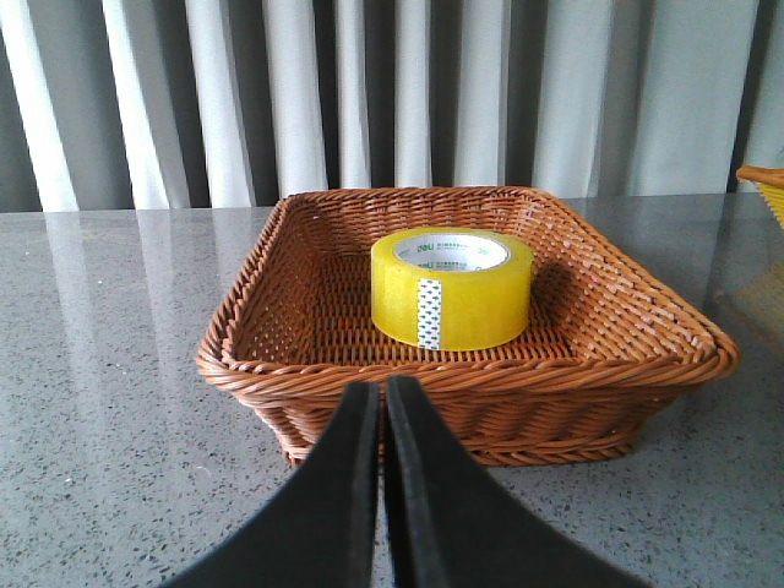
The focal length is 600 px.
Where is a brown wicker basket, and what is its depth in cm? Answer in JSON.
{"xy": [614, 343], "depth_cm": 34.5}
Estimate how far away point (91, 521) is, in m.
0.27
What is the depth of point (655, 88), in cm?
75.8
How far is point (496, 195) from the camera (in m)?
0.56
